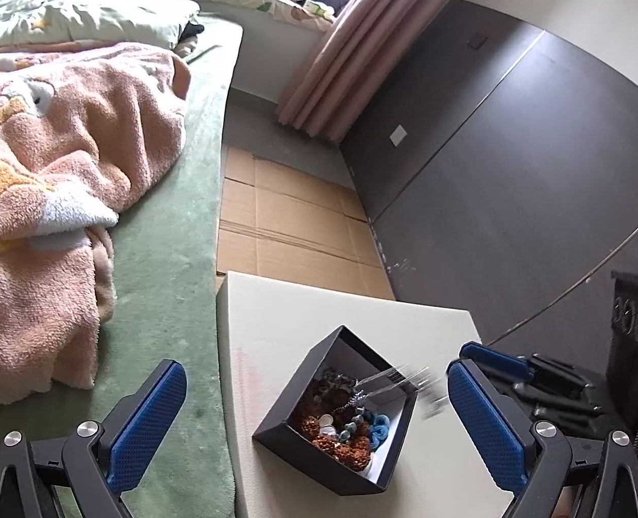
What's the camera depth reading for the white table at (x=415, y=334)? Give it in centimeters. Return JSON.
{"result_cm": 42.2}

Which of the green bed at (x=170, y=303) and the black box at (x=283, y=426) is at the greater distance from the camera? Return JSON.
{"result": "green bed"}

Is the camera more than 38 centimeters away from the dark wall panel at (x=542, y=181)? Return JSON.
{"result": true}

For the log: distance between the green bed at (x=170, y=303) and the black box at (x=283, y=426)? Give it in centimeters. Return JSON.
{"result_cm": 15.1}

